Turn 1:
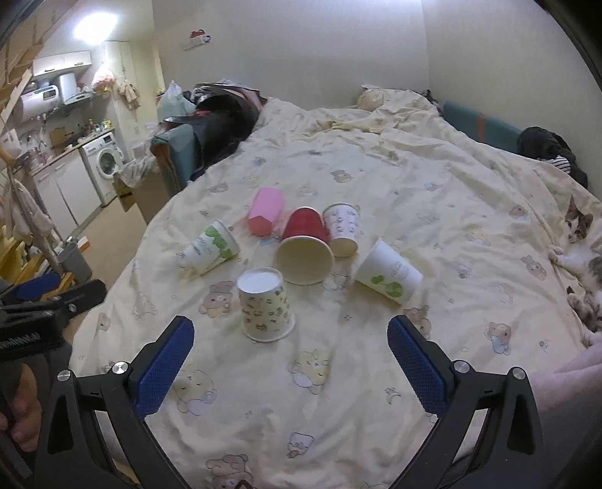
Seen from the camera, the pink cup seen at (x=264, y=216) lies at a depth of 43.2 centimetres.
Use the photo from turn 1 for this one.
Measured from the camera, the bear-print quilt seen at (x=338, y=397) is 20.8 centimetres away.
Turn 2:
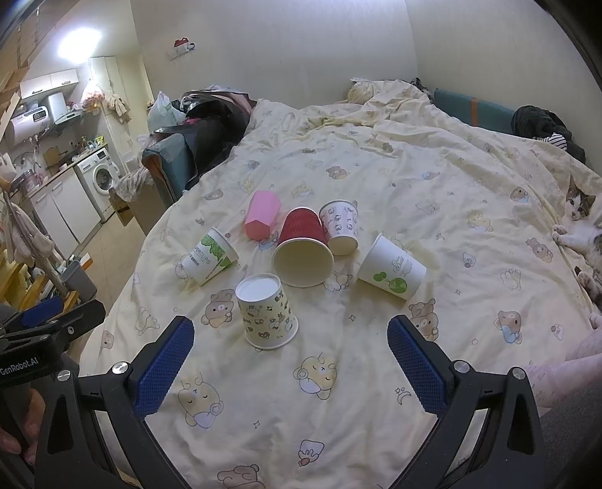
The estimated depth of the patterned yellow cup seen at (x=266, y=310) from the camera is 24.2 centimetres.
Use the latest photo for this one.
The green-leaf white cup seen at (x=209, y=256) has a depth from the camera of 35.3 centimetres.
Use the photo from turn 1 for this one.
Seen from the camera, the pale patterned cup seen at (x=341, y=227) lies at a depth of 37.3 centimetres.
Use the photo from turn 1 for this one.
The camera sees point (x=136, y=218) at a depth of 162.7 centimetres.
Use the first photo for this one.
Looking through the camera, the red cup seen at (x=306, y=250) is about 32.4 centimetres away.
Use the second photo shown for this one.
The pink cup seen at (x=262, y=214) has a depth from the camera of 43.2 centimetres.
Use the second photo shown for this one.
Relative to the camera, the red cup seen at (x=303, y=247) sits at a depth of 31.0 centimetres.
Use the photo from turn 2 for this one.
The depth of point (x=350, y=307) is 30.3 centimetres.
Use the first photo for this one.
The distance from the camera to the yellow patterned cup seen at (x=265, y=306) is 25.1 centimetres.
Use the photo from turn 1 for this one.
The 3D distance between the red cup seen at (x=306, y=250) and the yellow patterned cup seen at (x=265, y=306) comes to 10.5 centimetres.
